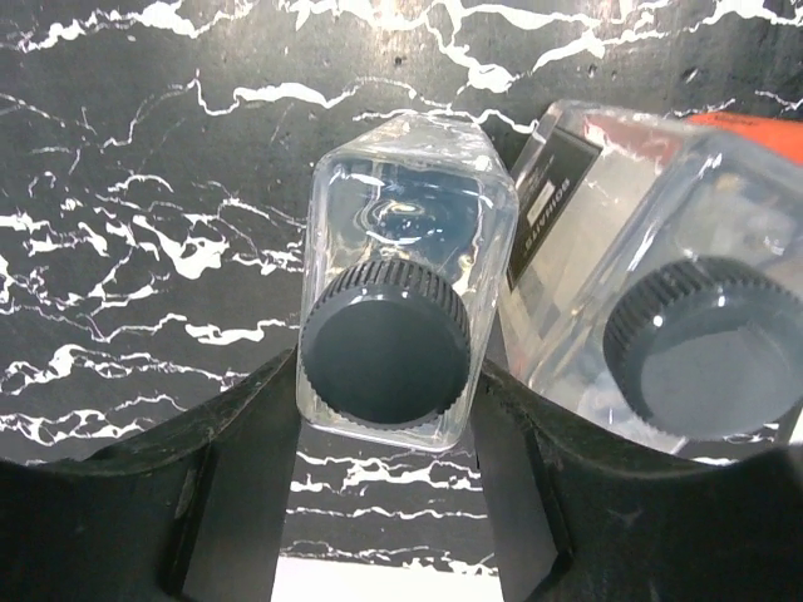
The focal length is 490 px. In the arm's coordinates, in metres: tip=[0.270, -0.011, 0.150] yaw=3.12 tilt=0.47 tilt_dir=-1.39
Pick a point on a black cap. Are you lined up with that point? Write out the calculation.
Black cap: pixel (389, 339)
Where the gripper would land: (415, 240)
Error right in the picture ≈ 0.005 m, ignoring height (the point only appears left of the landing spot because of the viewpoint)
Error up in the picture ≈ 0.032 m, ignoring height (the point only appears below the landing spot because of the viewpoint)
Picture right, in the arm's axes = (cos(yaw), sin(yaw)) = (cos(3.12), sin(3.12)) = (-1.000, 0.022)
Picture up, in the arm's axes = (-sin(yaw), cos(yaw)) = (-0.022, -1.000)
Move = error right × picture right + error up × picture up = 0.005 × (-1.000, 0.022) + 0.032 × (-0.022, -1.000) = (-0.006, -0.032) m
Goal = tip + move = (0.270, -0.011) + (-0.006, -0.032) = (0.264, -0.043) m
Length of the move = √((-0.006)² + (-0.032)²) = 0.033 m
Lined up (within 0.02 m)? 0.033 ≥ 0.02, so no
